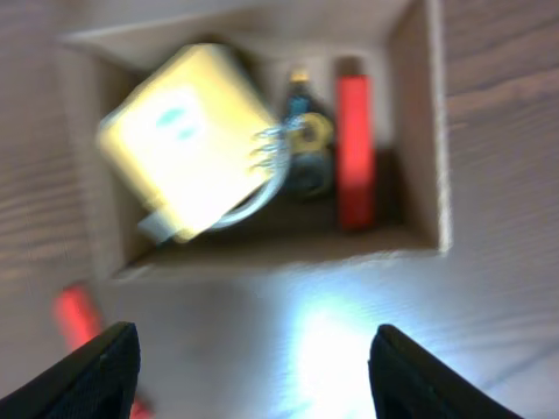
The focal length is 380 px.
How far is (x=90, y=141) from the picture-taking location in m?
0.206

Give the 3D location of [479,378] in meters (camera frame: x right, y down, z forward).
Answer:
(0.158, 0.135, 0.310)

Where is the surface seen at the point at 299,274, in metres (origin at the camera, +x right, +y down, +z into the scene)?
(0.016, 0.052, 0.307)

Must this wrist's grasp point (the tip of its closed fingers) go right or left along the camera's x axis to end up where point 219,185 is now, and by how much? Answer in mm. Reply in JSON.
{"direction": "left", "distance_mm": 24}

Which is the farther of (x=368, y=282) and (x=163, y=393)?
(x=163, y=393)

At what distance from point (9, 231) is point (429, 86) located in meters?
0.351

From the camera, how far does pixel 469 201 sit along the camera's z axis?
28.9cm

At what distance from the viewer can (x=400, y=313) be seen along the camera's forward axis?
0.306 m

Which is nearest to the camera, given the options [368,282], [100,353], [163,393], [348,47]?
[100,353]

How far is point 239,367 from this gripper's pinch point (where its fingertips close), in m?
0.253

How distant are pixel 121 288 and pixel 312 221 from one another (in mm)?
175

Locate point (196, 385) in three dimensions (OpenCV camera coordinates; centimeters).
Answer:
(-7.4, 15.7, 33.0)

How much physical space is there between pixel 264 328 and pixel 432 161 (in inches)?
7.65

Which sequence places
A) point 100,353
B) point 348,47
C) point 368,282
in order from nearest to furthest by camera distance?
point 100,353 → point 348,47 → point 368,282

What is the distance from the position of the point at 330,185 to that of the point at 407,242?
83 millimetres

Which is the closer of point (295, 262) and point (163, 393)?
point (295, 262)

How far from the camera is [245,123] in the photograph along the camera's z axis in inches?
7.80

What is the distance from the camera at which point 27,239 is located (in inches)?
12.65

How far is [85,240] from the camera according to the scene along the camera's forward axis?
1.039 ft

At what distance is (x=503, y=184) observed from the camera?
28.6 centimetres

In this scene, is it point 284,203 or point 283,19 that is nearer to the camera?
point 283,19

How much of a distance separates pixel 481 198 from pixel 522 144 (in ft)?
0.150

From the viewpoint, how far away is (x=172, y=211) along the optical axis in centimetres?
20.2

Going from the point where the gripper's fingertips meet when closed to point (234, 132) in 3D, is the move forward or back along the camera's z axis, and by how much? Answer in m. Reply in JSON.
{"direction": "forward", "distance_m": 0.101}

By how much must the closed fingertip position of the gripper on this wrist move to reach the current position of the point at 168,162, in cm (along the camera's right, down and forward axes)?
(-5.1, -5.9, 10.2)

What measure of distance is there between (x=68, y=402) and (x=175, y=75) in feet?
0.557

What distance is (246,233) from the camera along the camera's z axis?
30.2cm
